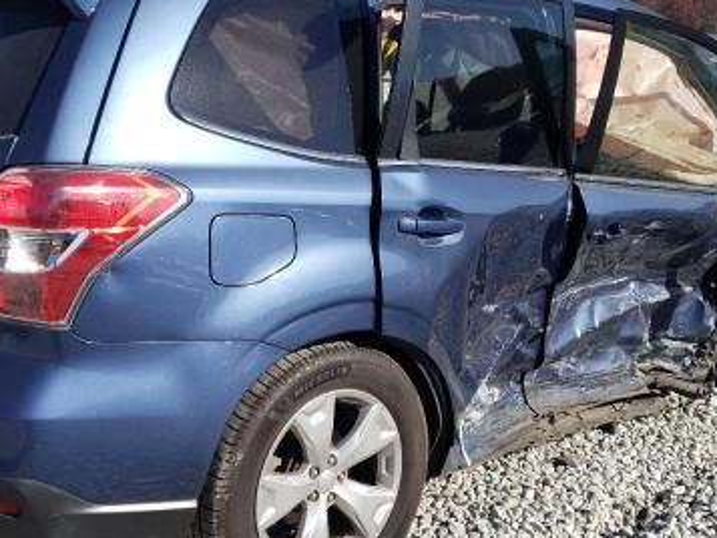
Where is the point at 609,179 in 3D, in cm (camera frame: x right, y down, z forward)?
(89, -32, 352)

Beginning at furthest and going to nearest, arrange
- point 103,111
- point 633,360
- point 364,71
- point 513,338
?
point 633,360 > point 513,338 > point 364,71 > point 103,111

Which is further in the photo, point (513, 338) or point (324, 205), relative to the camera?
point (513, 338)

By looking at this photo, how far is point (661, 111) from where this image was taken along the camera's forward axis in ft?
13.1

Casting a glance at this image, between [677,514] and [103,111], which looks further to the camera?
[677,514]

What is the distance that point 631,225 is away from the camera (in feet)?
11.9

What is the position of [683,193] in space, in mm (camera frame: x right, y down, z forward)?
(1263, -292, 3847)

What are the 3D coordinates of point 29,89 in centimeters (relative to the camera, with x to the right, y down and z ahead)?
(-80, -44, 237)

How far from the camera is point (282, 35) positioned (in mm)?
2642

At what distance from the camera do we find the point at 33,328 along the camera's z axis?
2.22 meters

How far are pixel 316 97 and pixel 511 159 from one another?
80cm

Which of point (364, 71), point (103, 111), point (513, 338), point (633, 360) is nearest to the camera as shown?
point (103, 111)

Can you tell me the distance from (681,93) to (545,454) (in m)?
1.58

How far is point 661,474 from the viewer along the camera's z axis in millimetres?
3784

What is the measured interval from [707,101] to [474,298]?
1759mm

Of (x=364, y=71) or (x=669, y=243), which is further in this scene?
(x=669, y=243)

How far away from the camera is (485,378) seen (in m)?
3.22

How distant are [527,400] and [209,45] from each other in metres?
1.73

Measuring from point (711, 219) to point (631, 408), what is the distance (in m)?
0.82

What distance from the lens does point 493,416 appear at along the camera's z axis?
10.9 ft

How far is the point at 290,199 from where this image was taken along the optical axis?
8.16 feet

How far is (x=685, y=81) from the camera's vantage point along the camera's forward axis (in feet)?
13.4

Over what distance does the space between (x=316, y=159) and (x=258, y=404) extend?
0.67m
